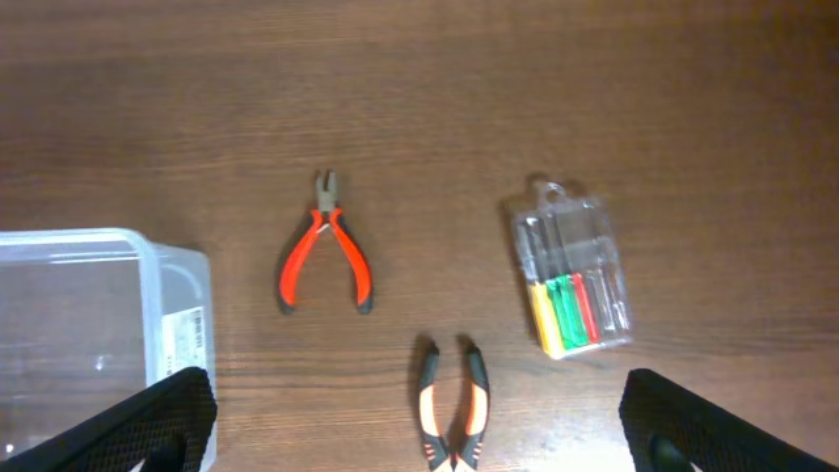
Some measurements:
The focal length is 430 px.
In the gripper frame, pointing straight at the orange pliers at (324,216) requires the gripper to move down.
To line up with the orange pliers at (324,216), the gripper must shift left.
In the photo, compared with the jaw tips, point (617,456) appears lower.
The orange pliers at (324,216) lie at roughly 33.1 cm from the camera.
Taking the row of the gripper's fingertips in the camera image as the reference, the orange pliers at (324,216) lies above it.
